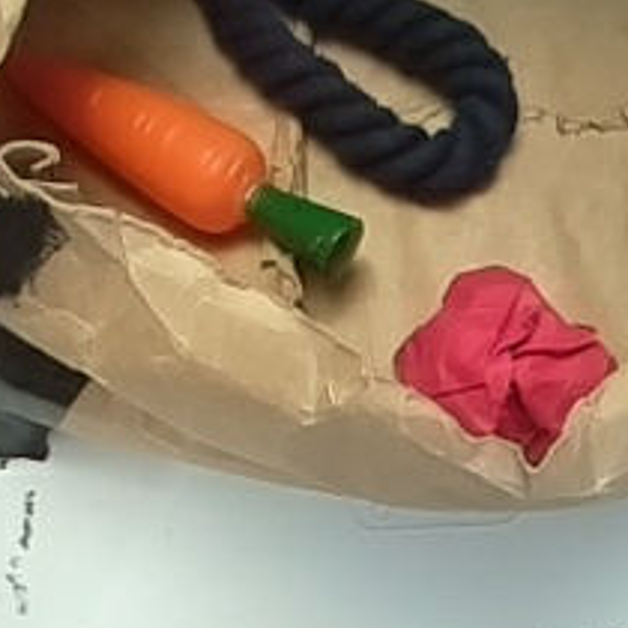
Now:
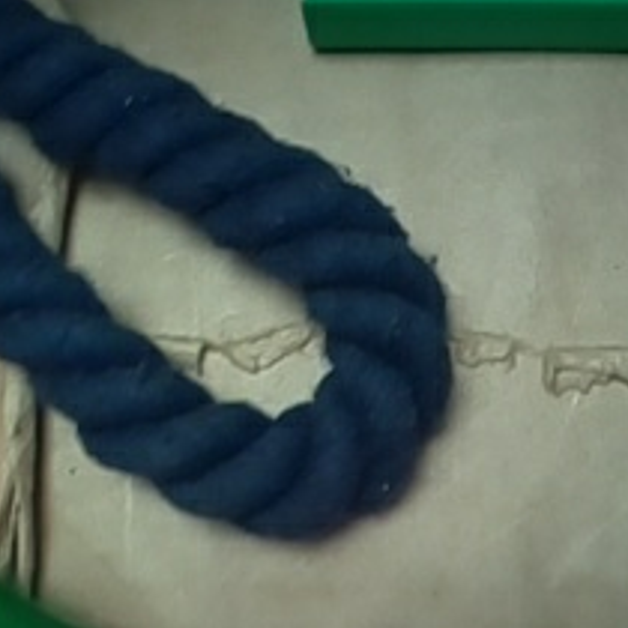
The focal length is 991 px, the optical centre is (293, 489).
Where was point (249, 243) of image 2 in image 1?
[420, 50]
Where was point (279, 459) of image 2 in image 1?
[437, 149]
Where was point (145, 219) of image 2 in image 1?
[353, 50]
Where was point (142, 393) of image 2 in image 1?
[372, 114]
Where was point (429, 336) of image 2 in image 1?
[508, 90]
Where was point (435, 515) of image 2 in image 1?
[508, 192]
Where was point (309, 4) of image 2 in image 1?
out of view
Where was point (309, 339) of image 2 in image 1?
[438, 111]
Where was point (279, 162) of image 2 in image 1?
[434, 12]
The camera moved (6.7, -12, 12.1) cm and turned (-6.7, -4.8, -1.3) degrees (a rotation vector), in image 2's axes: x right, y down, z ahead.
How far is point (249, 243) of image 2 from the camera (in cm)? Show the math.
In image 1: (420, 50)
Lens distortion: too large to triangulate
Depth by eye ~ 13.2 cm
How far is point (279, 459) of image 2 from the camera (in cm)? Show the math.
In image 1: (437, 149)
Lens distortion: small
Without the rotation = (437, 149) rotated by (6.7, 4.8, 1.3) degrees = (542, 11)
Shift in y = 11 - 459 = -448 px
Pixels from centre = 11 - 489 = -478 px
Depth = (focal length * move down - pixels from centre * move ahead) / shift = (991 * (-12) - (-478) * 12.1) / (-448) = (-11892 - (-5783.8)) / (-448) = -6108.2 / (-448) = 13.6 cm
